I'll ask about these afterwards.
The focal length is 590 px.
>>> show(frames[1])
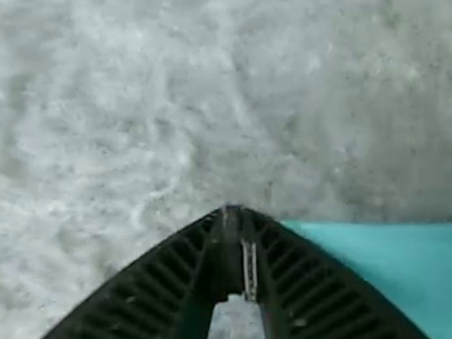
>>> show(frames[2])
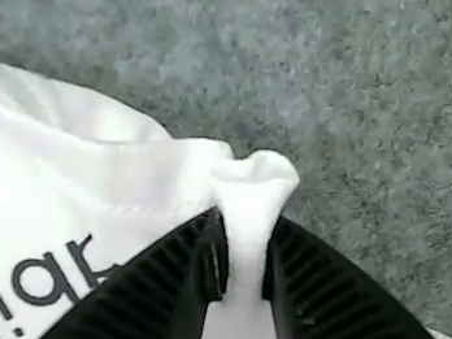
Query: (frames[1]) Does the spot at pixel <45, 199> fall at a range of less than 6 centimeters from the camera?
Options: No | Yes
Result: No
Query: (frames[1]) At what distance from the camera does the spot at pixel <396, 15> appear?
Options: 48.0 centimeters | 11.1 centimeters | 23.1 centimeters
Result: 11.1 centimeters
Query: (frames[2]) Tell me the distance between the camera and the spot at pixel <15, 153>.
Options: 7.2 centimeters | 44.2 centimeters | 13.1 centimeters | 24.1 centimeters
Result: 13.1 centimeters
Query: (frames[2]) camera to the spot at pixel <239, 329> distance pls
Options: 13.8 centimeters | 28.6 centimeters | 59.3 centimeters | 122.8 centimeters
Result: 13.8 centimeters
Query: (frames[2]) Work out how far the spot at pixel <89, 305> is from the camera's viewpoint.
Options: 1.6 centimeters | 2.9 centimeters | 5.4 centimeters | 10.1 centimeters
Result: 10.1 centimeters
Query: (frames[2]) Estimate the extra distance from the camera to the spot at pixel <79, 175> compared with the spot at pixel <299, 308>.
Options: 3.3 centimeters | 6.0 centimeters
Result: 3.3 centimeters
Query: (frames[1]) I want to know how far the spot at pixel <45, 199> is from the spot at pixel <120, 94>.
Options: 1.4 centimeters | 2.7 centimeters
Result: 2.7 centimeters
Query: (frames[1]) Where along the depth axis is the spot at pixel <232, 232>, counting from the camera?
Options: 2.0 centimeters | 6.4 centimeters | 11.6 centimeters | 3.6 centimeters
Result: 11.6 centimeters
